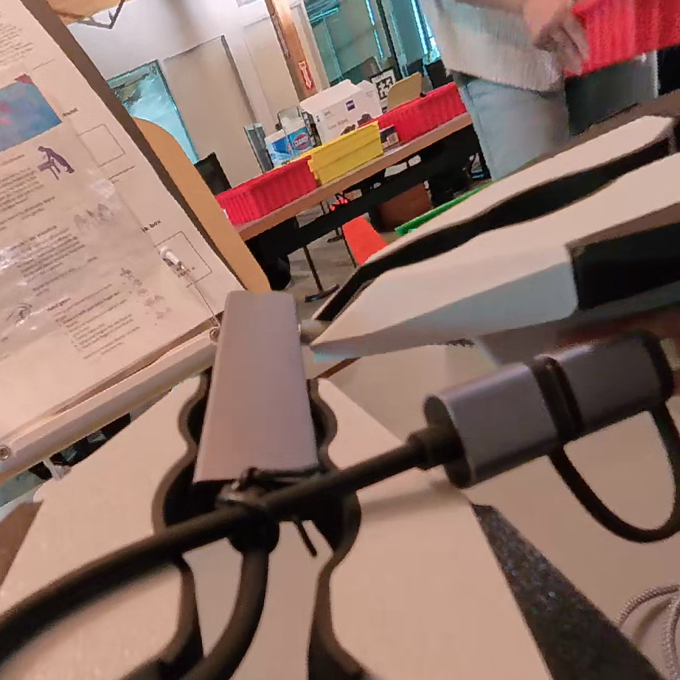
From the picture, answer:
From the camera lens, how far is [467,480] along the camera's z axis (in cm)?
9.8

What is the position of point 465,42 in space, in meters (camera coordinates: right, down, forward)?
(0.253, -0.620, 1.502)

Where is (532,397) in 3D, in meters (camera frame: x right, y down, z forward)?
(0.031, 0.011, 0.104)

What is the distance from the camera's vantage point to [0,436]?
1.332 ft

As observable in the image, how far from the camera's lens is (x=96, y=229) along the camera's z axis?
19.91 inches

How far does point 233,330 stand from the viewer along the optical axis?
155 mm

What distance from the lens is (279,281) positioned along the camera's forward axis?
2.422 m

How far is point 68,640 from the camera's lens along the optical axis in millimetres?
63

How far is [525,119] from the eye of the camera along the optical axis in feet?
5.066

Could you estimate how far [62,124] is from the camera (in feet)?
1.742

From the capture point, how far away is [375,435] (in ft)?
0.371
